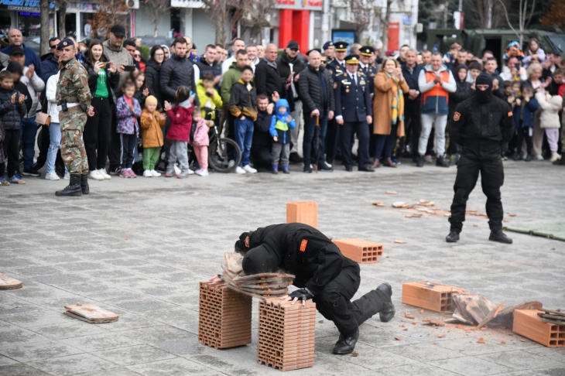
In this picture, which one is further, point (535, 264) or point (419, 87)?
point (419, 87)

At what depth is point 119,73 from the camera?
13.8m

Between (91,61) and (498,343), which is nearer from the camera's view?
(498,343)

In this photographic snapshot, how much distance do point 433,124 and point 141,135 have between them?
648 cm

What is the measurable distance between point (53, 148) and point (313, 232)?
27.2 feet

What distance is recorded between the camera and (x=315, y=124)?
619 inches

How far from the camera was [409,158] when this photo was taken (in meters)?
19.1

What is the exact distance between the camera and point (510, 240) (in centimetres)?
1061

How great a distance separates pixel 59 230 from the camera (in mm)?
10070

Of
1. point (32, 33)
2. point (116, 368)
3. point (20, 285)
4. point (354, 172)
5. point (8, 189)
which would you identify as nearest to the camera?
point (116, 368)

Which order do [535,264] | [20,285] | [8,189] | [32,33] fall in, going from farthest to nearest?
[32,33] → [8,189] → [535,264] → [20,285]

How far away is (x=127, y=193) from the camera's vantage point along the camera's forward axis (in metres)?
12.8

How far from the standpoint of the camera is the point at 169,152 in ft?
48.0

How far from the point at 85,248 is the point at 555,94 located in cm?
1358

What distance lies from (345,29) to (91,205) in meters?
37.0

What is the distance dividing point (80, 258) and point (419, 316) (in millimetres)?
3579

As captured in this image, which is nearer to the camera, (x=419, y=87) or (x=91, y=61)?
(x=91, y=61)

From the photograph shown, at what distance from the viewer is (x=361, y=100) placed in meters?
16.2

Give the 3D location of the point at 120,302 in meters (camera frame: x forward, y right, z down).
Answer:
(7.28, -1.39, 0.98)

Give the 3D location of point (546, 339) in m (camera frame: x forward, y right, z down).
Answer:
(6.59, 2.04, 1.17)

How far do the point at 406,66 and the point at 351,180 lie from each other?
10.8ft

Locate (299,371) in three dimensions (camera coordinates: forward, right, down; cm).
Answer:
(584, 12, 126)

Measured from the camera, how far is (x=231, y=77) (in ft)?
50.3
